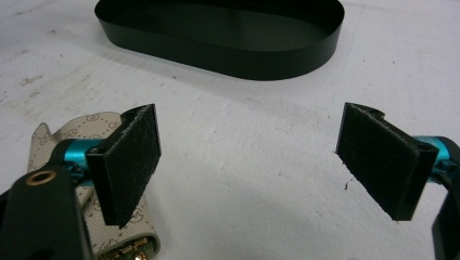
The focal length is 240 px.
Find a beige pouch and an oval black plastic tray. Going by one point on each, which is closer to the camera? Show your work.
Beige pouch: pixel (131, 242), depth ~ 11.6 cm
Oval black plastic tray: pixel (257, 40), depth ~ 26.0 cm
Compare the depths: 11.6 < 26.0
Closer to the camera: beige pouch
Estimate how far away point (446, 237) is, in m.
0.06
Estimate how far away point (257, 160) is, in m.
0.16
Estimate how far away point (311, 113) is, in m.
0.18
